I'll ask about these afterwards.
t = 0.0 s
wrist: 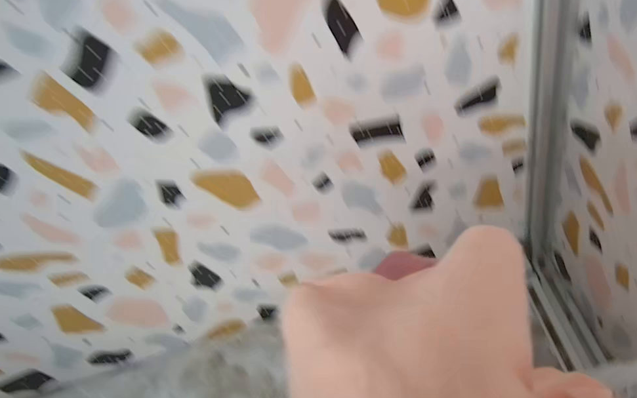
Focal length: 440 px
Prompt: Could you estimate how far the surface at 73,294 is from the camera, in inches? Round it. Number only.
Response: 22

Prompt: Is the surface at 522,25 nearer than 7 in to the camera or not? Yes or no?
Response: No

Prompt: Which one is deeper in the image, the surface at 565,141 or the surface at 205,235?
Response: surface at 205,235

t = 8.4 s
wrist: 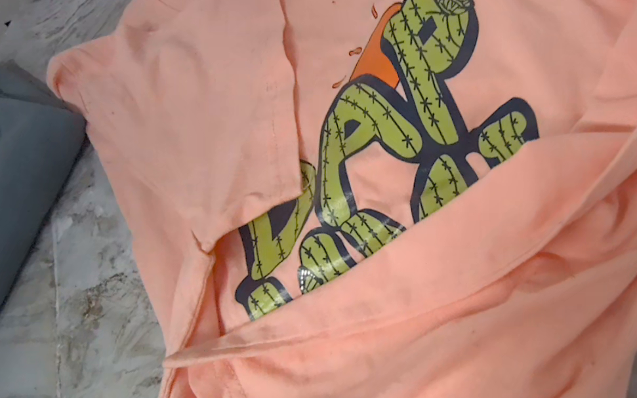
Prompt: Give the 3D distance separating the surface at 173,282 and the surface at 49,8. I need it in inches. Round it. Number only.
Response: 14

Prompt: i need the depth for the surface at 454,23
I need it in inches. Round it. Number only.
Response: 9

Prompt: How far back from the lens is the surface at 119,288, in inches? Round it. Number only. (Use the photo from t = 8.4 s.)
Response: 13

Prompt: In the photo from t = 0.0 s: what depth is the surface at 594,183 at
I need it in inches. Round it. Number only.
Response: 16

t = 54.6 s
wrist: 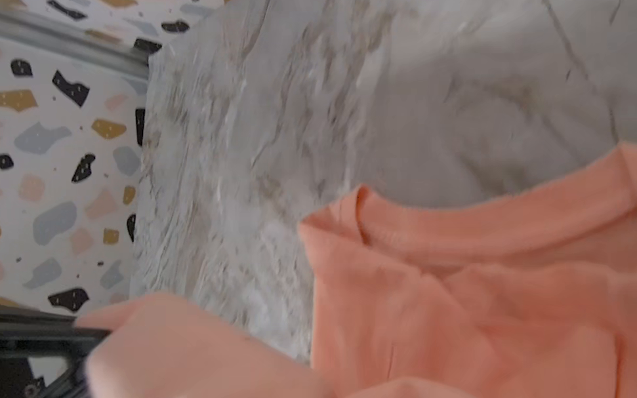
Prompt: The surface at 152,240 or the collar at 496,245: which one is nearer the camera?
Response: collar at 496,245

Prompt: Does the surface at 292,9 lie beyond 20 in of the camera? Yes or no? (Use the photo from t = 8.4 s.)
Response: No

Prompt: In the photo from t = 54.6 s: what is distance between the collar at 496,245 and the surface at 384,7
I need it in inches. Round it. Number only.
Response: 7

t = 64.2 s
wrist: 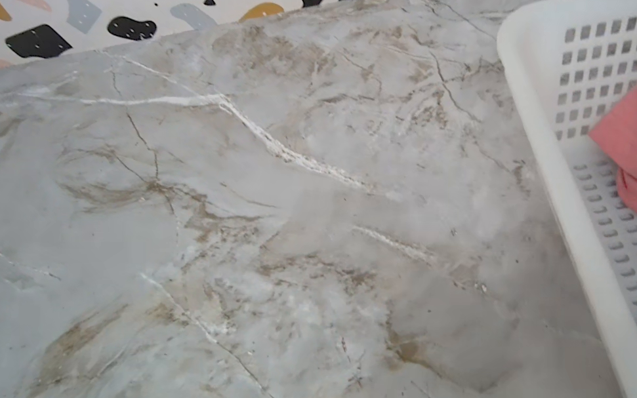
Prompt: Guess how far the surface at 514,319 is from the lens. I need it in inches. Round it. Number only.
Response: 10

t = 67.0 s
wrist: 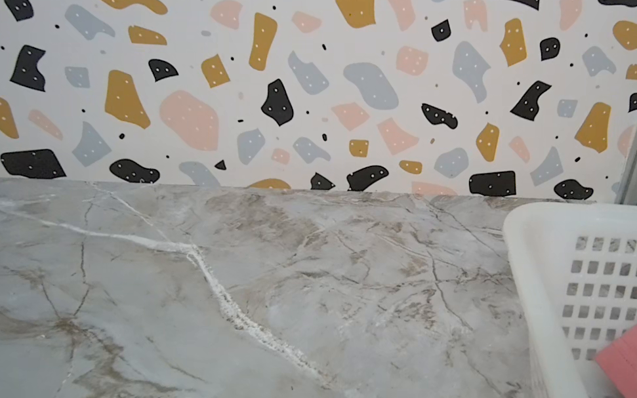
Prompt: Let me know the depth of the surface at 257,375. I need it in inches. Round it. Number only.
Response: 11

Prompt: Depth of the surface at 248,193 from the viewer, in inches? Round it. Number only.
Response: 20

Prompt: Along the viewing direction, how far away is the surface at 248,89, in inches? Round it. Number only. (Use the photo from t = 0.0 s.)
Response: 16

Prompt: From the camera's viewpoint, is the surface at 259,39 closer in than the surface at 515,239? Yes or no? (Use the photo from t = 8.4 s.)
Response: No

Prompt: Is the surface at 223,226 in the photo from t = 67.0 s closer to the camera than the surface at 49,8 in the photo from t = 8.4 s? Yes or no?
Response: Yes

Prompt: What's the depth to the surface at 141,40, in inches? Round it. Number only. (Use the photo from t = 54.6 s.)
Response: 28

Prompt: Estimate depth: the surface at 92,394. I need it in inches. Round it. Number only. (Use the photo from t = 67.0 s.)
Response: 11

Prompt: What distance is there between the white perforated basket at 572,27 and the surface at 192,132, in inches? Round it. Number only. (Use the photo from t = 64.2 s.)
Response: 13

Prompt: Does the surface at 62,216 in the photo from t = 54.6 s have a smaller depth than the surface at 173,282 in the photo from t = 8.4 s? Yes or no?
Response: No

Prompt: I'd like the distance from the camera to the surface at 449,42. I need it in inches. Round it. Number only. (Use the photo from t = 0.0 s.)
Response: 16

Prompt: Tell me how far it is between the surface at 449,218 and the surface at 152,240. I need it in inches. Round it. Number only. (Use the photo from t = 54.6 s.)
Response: 19

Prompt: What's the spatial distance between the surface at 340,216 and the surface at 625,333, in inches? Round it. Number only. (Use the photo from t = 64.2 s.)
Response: 9

